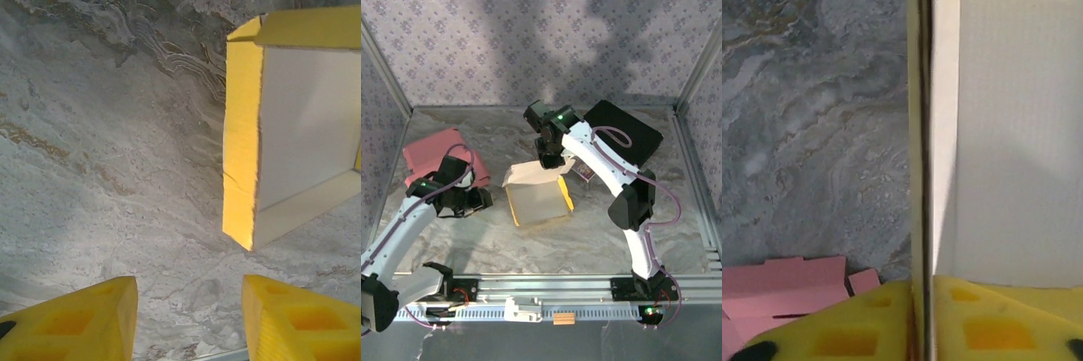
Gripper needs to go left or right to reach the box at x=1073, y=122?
right

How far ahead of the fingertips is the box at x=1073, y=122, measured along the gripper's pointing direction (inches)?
6.0 in

